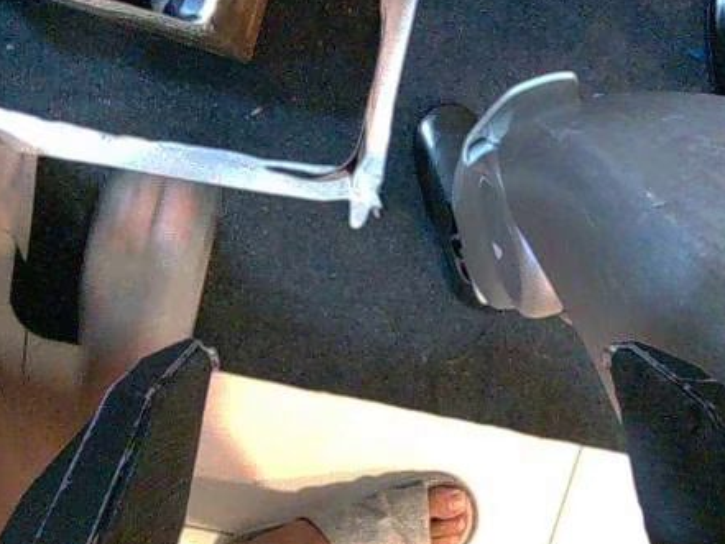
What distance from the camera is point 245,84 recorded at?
592mm

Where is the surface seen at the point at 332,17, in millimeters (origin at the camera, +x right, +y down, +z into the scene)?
(-26, -223, 583)

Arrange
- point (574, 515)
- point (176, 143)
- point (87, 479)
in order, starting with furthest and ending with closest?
1. point (574, 515)
2. point (176, 143)
3. point (87, 479)

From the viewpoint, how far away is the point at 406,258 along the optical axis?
2.085 feet

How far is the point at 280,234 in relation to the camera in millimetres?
625

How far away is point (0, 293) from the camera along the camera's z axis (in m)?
0.639

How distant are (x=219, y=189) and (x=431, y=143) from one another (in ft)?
0.646

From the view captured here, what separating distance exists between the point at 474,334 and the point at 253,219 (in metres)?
0.239

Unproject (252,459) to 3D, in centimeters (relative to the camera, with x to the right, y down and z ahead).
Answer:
(-11.1, 18.9, 67.7)

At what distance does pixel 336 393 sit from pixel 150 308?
196mm

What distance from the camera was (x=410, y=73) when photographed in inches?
23.53

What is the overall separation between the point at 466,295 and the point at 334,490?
24.4 centimetres

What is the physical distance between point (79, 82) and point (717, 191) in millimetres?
581

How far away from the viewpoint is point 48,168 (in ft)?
2.002

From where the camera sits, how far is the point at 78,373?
0.659m

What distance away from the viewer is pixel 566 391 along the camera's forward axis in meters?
0.674

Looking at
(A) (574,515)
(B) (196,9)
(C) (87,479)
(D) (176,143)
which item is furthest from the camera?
(A) (574,515)

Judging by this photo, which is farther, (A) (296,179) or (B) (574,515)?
(B) (574,515)

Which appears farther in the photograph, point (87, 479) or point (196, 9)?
point (196, 9)

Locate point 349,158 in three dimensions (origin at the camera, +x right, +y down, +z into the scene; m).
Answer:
(-0.012, -0.104, 0.610)

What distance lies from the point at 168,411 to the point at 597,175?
0.390 ft

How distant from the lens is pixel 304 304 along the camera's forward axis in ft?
2.107
